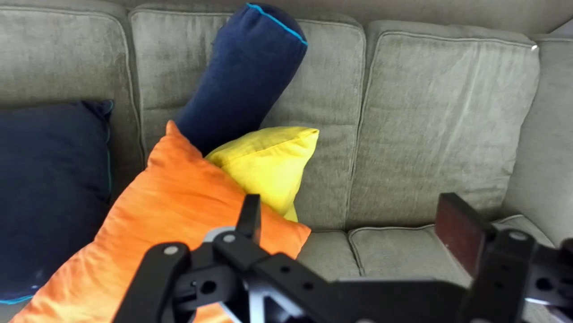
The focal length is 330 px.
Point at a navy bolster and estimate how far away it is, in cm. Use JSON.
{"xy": [246, 76], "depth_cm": 65.0}
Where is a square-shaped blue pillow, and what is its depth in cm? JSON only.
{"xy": [49, 189], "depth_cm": 59.1}
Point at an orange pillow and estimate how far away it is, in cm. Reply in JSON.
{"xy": [170, 201], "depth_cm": 52.7}
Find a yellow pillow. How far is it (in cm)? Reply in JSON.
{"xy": [268, 162], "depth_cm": 64.9}
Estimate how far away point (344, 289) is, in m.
0.096
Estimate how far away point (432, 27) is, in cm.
87.4
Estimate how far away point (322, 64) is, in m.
0.821
